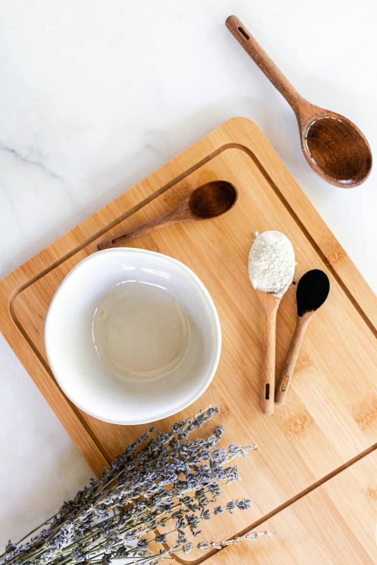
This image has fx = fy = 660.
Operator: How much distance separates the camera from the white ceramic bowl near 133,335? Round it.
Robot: Along the camera's viewing axis, the white ceramic bowl near 133,335 is 49 cm out.
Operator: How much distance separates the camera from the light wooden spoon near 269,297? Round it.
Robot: Along the camera's viewing axis, the light wooden spoon near 269,297 is 49 cm out.
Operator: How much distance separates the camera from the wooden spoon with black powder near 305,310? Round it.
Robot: Along the camera's viewing axis, the wooden spoon with black powder near 305,310 is 49 cm out.
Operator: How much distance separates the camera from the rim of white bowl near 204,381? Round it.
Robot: Along the camera's viewing axis, the rim of white bowl near 204,381 is 44 cm out.
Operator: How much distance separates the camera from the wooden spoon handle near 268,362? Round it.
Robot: Along the camera's viewing axis, the wooden spoon handle near 268,362 is 49 cm out.
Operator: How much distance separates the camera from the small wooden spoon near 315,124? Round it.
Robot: Along the camera's viewing axis, the small wooden spoon near 315,124 is 52 cm out.
